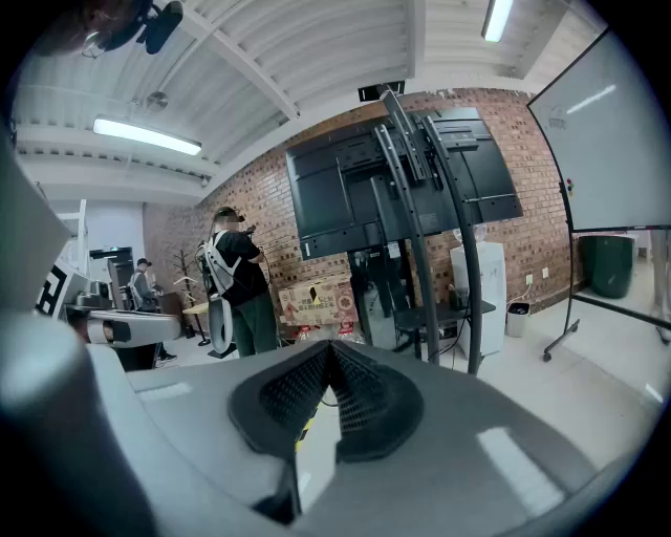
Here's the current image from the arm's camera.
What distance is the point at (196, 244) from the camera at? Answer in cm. About 218.0 cm
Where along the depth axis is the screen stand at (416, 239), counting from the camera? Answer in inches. About 20.7 in
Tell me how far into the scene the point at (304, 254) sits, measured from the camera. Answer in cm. About 75.0 cm
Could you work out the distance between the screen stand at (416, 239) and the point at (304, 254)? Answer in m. About 0.494 m
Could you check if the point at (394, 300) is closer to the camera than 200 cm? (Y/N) Y
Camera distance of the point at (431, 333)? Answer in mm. About 540 mm
